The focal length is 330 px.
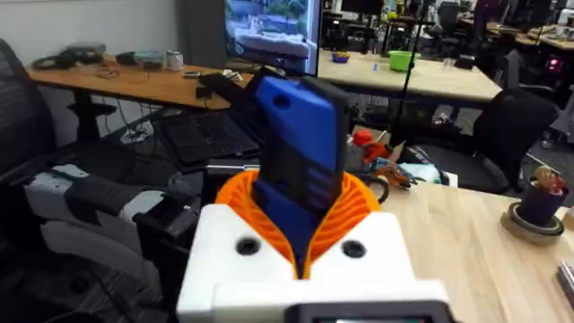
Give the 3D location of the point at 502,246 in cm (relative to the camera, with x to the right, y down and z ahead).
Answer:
(43.4, 18.5, 67.1)

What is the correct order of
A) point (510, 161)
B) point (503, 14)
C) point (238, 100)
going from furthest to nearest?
point (503, 14), point (510, 161), point (238, 100)

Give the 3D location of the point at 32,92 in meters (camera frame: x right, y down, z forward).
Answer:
(-1.137, -0.279, 1.440)

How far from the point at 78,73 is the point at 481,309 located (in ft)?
6.056

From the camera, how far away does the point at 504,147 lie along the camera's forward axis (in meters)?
1.721

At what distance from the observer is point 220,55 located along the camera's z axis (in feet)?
9.046

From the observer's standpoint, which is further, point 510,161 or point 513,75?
point 513,75

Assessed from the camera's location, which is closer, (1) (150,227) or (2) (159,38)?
(1) (150,227)

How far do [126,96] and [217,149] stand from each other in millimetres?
790

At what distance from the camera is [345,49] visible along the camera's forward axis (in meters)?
2.783

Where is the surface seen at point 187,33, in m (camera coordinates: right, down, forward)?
(-0.906, -1.079, 2.881)

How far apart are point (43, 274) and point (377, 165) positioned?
149.9 centimetres

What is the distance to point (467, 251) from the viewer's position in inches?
25.41

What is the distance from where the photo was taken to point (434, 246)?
65.2 cm

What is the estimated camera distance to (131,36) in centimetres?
233.4

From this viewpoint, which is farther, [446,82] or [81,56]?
[446,82]

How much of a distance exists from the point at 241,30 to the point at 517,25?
16.581ft

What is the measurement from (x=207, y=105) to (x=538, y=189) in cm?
115.3

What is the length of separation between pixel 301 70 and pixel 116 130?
1680 mm

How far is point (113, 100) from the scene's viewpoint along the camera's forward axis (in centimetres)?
235.0

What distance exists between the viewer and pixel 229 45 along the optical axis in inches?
62.75

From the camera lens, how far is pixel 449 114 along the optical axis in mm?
2814

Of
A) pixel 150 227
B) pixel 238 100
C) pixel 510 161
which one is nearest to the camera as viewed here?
pixel 150 227
